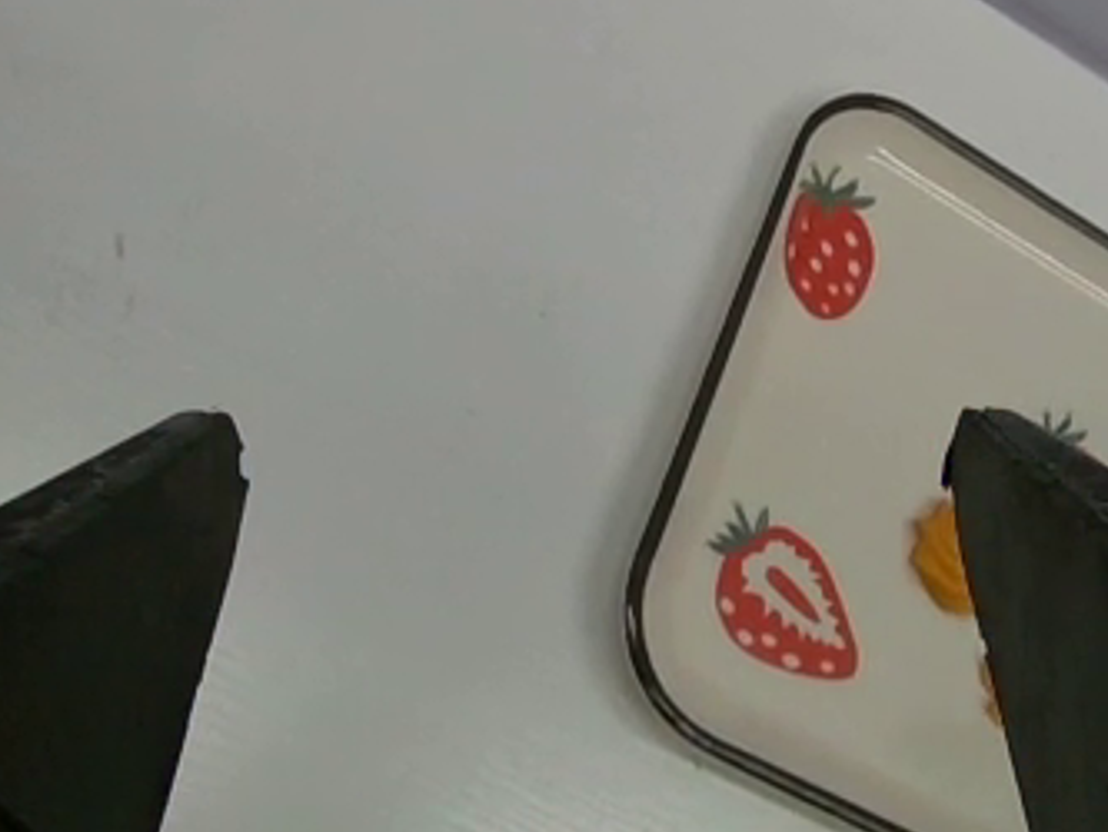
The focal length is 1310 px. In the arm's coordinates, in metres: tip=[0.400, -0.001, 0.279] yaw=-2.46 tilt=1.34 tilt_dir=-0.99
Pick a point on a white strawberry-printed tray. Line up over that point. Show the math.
White strawberry-printed tray: at (913, 291)
Where the gripper would land: (254, 700)
Gap right in the picture: about 0.231 m
Gap up in the picture: about 0.164 m
Picture right, in the arm's axes = (cos(yaw), sin(yaw)) = (cos(-2.46), sin(-2.46)) = (-0.777, -0.630)
Picture up, in the arm's axes = (-sin(yaw), cos(yaw)) = (0.630, -0.777)
Move = gap right * picture right + gap up * picture up = 0.231 * (-0.777, -0.630) + 0.164 * (0.630, -0.777) = (-0.076, -0.273) m
Goal = tip + move = (0.400, -0.001) + (-0.076, -0.273) = (0.324, -0.274) m
Distance to move = sqrt((-0.076)^2 + (-0.273)^2) = 0.283 m
Lined up before moving (within 0.02 m)? 0.283 >= 0.02, so no
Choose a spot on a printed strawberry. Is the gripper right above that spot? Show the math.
Printed strawberry: at (780, 604)
Where the gripper would land: (254, 700)
Gap right in the picture: about 0.169 m
Gap up in the picture: about 0.040 m
Picture right, in the arm's axes = (cos(yaw), sin(yaw)) = (cos(-2.46), sin(-2.46)) = (-0.777, -0.630)
Picture up, in the arm's axes = (-sin(yaw), cos(yaw)) = (0.630, -0.777)
Move = gap right * picture right + gap up * picture up = 0.169 * (-0.777, -0.630) + 0.040 * (0.630, -0.777) = (-0.106, -0.138) m
Goal = tip + move = (0.400, -0.001) + (-0.106, -0.138) = (0.294, -0.139) m
Distance to move = sqrt((-0.106)^2 + (-0.138)^2) = 0.174 m
Lined up (within 0.02 m)? 0.174 >= 0.02, so no
